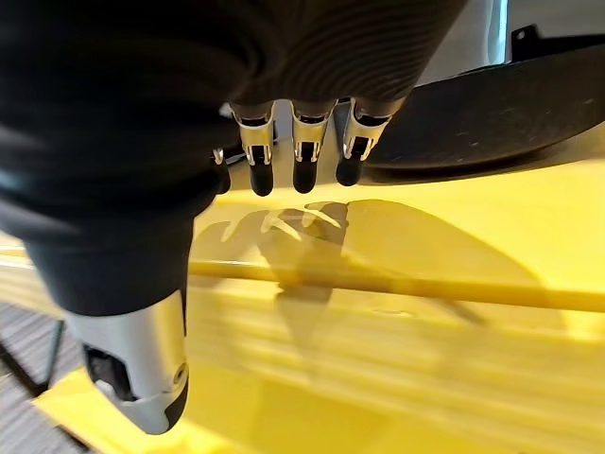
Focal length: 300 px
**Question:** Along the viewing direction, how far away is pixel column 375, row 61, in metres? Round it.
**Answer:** 0.07 m

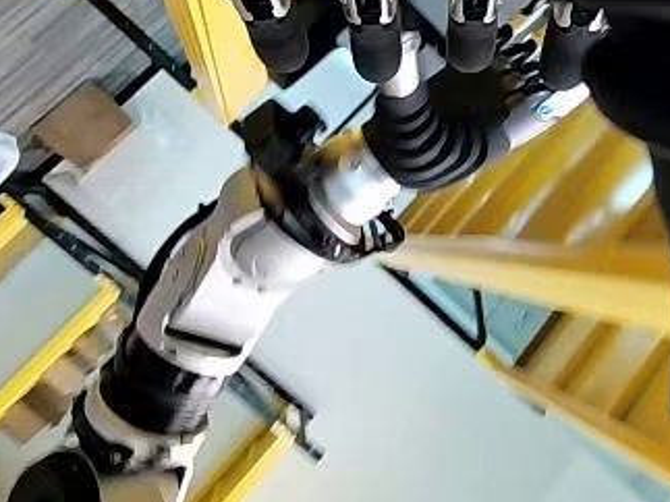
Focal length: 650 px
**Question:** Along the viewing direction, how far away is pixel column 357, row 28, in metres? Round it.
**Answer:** 0.18 m

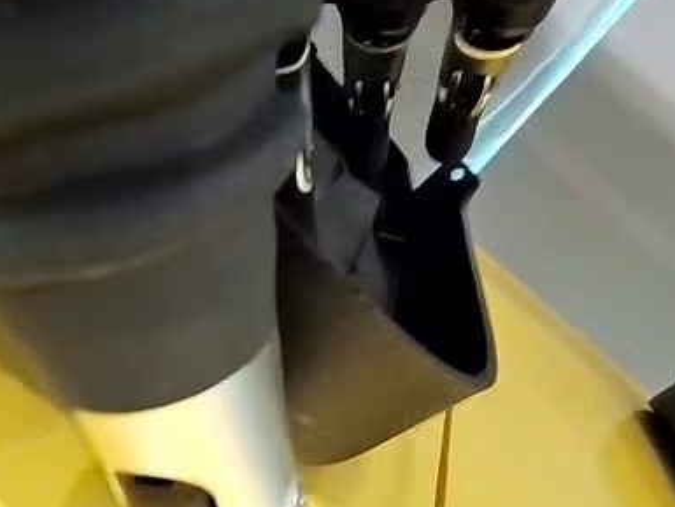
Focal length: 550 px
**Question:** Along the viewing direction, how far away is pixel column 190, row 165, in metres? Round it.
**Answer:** 0.06 m

